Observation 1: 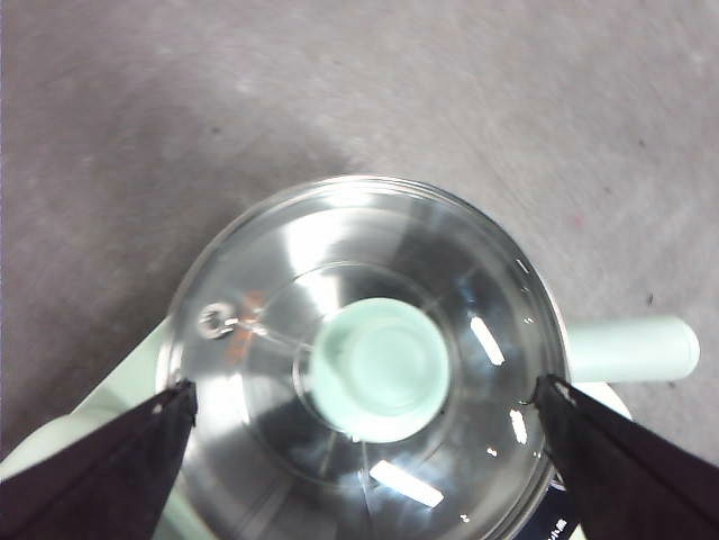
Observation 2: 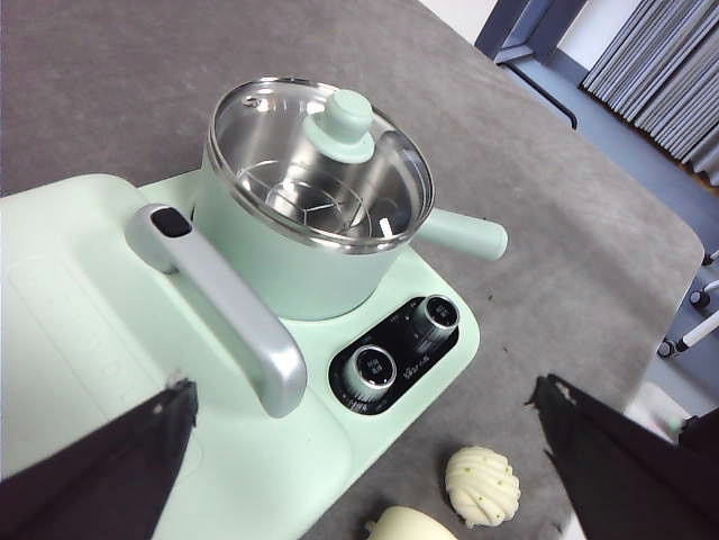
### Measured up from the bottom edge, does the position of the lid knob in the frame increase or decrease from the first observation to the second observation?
increase

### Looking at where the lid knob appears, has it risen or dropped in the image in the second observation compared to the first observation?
risen

